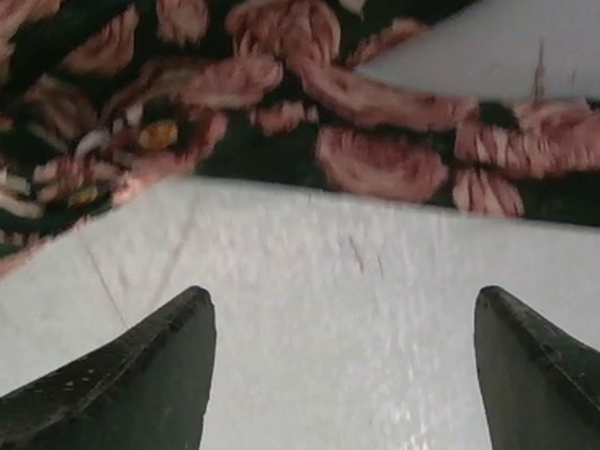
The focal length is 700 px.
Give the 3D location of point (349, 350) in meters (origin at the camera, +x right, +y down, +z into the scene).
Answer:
(0.013, 0.033, 0.185)

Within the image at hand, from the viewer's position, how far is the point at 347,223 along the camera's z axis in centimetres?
16.4

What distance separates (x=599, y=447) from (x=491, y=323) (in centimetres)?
5.6

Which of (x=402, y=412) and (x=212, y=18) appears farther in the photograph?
(x=402, y=412)

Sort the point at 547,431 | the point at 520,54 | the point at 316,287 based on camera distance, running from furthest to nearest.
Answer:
the point at 316,287
the point at 520,54
the point at 547,431

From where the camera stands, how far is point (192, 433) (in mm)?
130

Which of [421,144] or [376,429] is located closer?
[421,144]

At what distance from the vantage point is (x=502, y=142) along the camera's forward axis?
5.26 inches

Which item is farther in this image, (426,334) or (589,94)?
(426,334)

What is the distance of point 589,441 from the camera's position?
0.076 meters

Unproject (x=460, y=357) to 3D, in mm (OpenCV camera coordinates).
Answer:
(42, 35, 180)

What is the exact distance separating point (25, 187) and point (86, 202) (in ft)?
0.042

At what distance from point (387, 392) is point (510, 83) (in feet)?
0.303

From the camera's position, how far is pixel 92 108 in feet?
0.494

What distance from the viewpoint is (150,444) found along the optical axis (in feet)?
0.339

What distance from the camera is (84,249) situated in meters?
0.180

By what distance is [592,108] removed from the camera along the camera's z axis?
5.42 inches

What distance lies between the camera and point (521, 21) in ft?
0.441

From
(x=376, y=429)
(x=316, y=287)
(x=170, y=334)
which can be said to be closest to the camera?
(x=170, y=334)

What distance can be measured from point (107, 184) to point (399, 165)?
0.060 meters

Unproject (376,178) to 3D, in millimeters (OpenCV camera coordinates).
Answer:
(15, -9, 131)

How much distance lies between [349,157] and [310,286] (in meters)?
0.052

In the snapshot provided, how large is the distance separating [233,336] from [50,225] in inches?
2.34
